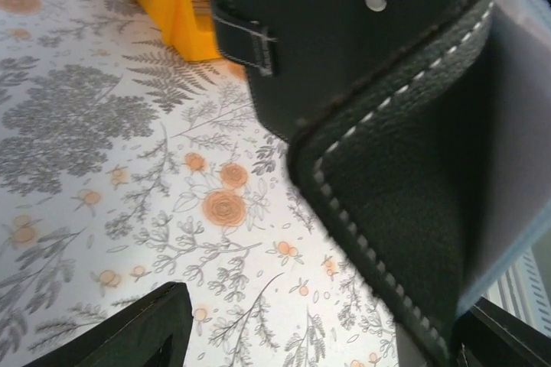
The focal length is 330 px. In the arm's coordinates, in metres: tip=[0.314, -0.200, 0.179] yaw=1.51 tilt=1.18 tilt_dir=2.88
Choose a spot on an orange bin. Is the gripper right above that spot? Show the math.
Orange bin: at (180, 15)
Where the gripper would land: (315, 302)
Error right in the image: about -0.104 m
Error up in the image: about 0.330 m
Image right, in the arm's axes = (cos(yaw), sin(yaw)) = (cos(1.51), sin(1.51)) = (0.061, 0.998)
Image up, in the arm's axes = (-sin(yaw), cos(yaw)) = (-0.998, 0.061)
Move = error right * image right + error up * image up = -0.104 * (0.061, 0.998) + 0.330 * (-0.998, 0.061) = (-0.336, -0.084) m
Target = tip + move = (0.314, -0.200) + (-0.336, -0.084) = (-0.022, -0.284) m
Distance to move = sqrt((-0.336)^2 + (-0.084)^2) = 0.346 m
Lined up (within 0.02 m)? 0.346 >= 0.02, so no
